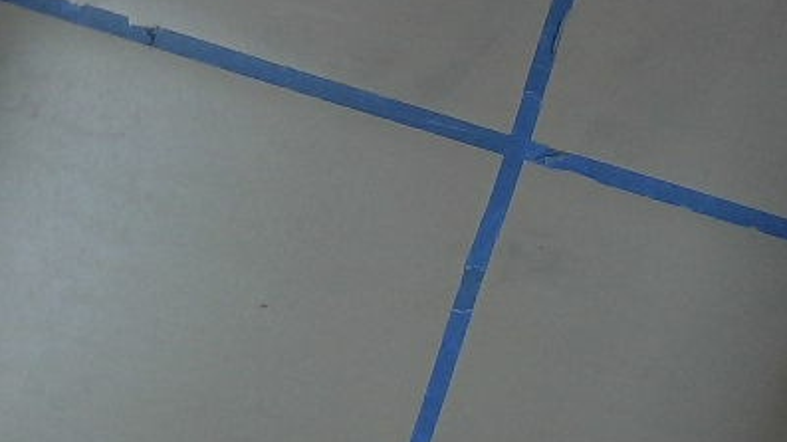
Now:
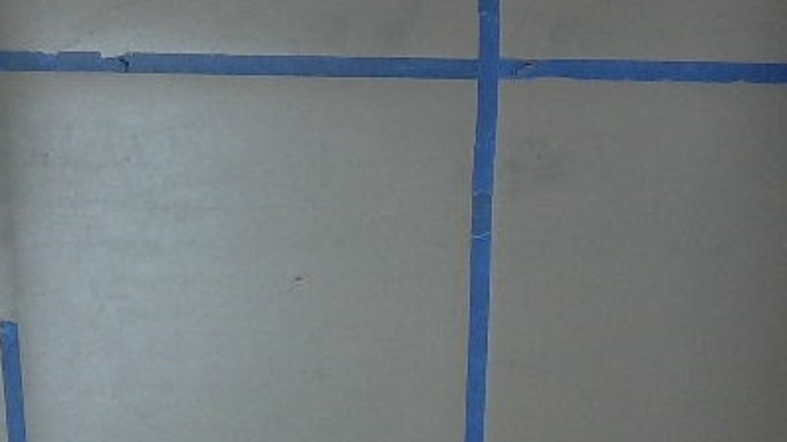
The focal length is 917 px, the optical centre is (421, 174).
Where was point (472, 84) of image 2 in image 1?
[496, 158]
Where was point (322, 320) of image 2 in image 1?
[275, 354]
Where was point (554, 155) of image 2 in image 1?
[556, 250]
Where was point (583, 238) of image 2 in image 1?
[562, 340]
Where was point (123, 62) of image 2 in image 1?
[150, 35]
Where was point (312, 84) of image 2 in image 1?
[337, 112]
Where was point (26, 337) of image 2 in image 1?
out of view
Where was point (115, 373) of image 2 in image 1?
[40, 354]
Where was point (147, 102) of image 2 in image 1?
[162, 83]
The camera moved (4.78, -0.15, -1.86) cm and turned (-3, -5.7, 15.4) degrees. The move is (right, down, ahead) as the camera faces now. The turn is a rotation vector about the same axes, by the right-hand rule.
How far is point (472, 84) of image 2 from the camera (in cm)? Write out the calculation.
In image 1: (496, 158)
Lens distortion: small
Without the rotation = (496, 158) rotated by (3, 5.7, -15.4) degrees = (575, 78)
Shift in x = 575 − 472 = 103 px
Pixels from centre = 575 − 421 = 154 px
Depth = (focal length × move right − pixels from centre × move ahead) / shift = (917 × 4.78 − 154 × (-1.86)) / 103 = (4383.26 − (-286.44)) / 103 = 4669.7 / 103 = 45.3 cm
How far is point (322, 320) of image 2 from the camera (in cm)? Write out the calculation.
In image 1: (275, 354)
Lens distortion: small
Without the rotation = (275, 354) rotated by (3, 5.7, -15.4) degrees = (413, 323)
Shift in x = 413 − 322 = 91 px
Pixels from centre = 413 − 421 = -8 px
Depth = (focal length × move right − pixels from centre × move ahead) / shift = (917 × 4.78 − (-8) × (-1.86)) / 91 = (4383.26 − 14.88) / 91 = 4368.38 / 91 = 48.0 cm
